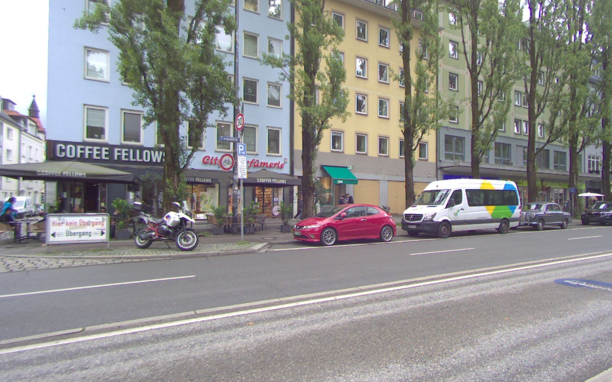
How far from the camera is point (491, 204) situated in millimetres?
16599

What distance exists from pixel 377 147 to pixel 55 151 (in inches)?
876

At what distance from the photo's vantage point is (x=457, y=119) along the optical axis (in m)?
32.5

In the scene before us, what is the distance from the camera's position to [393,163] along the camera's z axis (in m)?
28.7

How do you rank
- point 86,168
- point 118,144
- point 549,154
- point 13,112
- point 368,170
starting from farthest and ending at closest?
point 13,112, point 549,154, point 368,170, point 118,144, point 86,168

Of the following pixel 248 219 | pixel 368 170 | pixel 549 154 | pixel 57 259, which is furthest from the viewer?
pixel 549 154

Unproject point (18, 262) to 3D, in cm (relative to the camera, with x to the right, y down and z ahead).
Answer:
(-680, 164, 852)

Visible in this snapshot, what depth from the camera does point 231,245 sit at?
10.9 meters

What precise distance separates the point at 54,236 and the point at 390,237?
11.2 m

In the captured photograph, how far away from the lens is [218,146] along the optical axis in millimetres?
21978

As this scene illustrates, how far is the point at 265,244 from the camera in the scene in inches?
461

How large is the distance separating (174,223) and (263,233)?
502 cm

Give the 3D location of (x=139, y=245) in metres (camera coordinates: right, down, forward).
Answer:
(-5.02, 1.59, 10.74)

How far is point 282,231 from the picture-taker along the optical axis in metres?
15.7

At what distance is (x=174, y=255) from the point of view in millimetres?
9682

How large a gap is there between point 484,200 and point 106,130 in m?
19.5

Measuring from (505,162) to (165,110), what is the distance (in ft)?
103

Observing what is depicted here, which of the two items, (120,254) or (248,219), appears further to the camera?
(248,219)

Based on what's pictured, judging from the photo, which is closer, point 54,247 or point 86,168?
point 54,247

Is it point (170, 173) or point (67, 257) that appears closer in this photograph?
point (67, 257)

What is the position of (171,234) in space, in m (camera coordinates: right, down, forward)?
(-3.96, 1.24, 10.49)

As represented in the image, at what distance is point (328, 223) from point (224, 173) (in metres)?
11.3

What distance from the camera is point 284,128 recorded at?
2404cm
